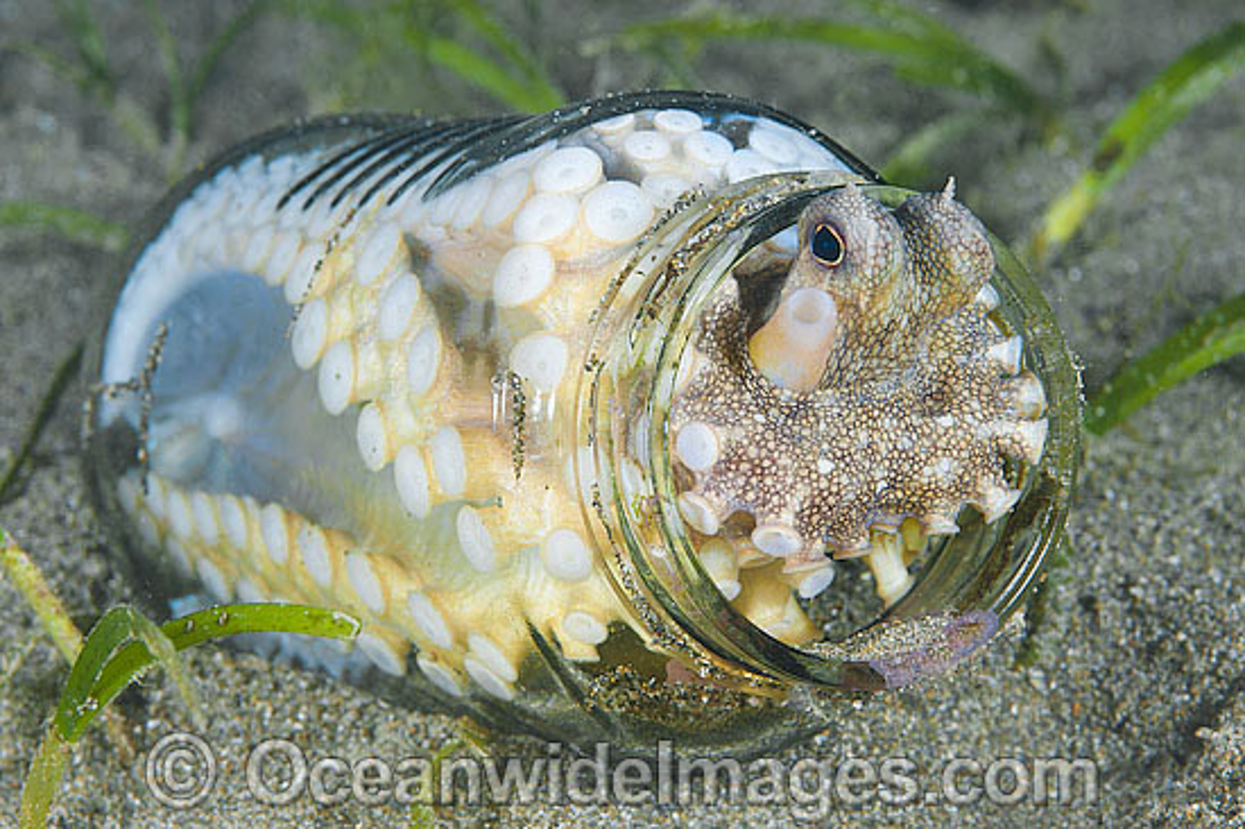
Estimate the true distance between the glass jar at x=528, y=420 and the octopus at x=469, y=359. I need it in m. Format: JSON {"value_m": 0.011}
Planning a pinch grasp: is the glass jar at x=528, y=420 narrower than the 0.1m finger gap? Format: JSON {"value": true}
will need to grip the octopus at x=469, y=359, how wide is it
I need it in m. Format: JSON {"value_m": 0.070}
